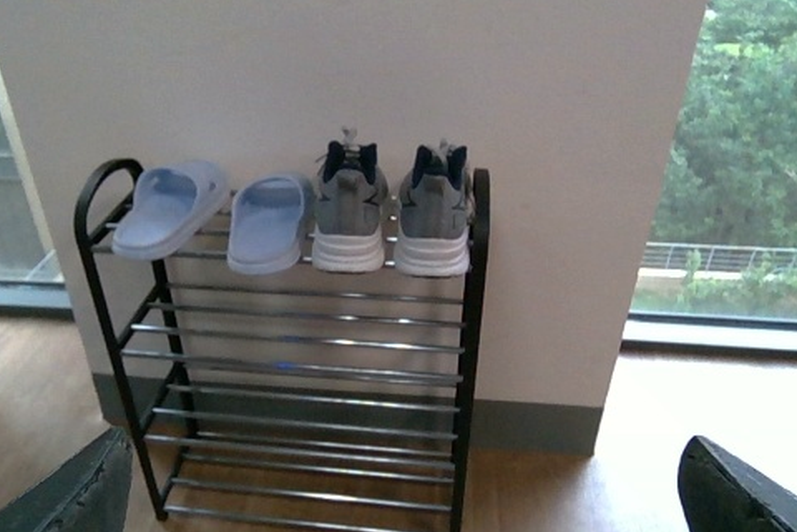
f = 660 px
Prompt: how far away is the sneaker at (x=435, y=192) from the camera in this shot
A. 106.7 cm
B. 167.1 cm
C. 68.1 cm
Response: C

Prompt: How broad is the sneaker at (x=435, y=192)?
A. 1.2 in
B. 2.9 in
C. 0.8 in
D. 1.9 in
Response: B

